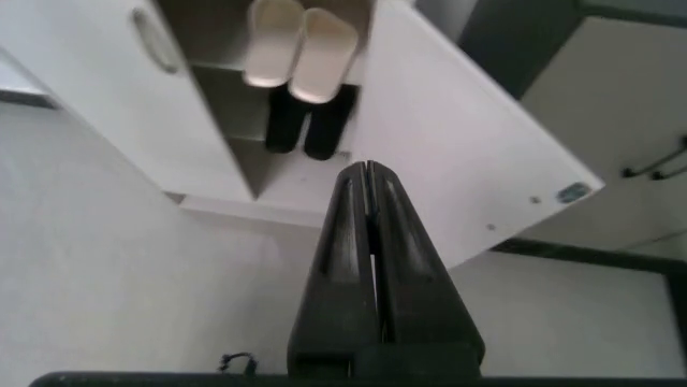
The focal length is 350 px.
How far from the black slippers seen at x=326, y=130 is the white slippers seen at x=301, y=48? Answer: 20.7 cm
Depth of point x=27, y=168 minus depth of the black slippers seen at x=326, y=130? Answer: 33.2 cm
What's the 3D distance point x=238, y=31 to point x=27, y=168? Answer: 96.1 cm
Can you tell how much farther the camera is from point x=326, y=145 than from point x=258, y=68? Answer: 20.9 cm
Which is the more distant of point x=316, y=212 and the white slippers seen at x=301, y=48? Answer: point x=316, y=212
What's the depth to point x=355, y=42? Answer: 54.7 cm
How far is point x=258, y=68 away from point x=355, y=42? Answer: 15.7 cm
